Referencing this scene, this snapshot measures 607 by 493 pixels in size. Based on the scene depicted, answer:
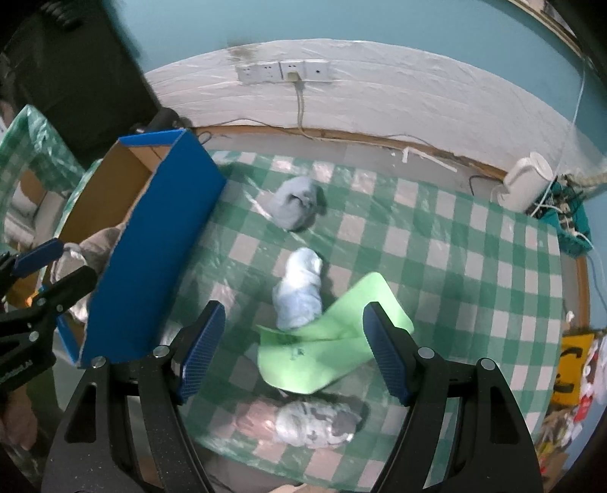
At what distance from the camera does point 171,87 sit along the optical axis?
766mm

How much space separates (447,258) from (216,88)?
96.6 centimetres

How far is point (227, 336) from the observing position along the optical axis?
0.827 feet

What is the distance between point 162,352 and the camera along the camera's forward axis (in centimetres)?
7.0

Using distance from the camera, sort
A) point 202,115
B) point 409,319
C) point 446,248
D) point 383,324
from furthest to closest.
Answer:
point 202,115 > point 446,248 > point 409,319 > point 383,324

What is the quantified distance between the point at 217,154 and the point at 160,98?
0.892m

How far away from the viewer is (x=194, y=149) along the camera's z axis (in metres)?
0.250

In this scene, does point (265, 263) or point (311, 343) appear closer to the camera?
point (311, 343)

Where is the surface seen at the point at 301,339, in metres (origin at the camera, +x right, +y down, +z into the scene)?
(0.007, 0.090, 0.213)

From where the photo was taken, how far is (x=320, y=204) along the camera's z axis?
0.303m

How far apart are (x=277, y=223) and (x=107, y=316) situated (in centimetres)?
22.8

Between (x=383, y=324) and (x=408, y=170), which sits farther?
(x=408, y=170)

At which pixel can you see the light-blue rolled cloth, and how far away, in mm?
[300,292], 222 mm

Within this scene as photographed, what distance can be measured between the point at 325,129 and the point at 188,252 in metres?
0.766

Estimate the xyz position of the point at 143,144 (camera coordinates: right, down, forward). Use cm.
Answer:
(-24.4, -16.4, 29.6)

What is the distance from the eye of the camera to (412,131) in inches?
27.55

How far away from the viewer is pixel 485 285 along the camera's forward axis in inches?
9.08

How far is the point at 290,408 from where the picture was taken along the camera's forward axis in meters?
0.180
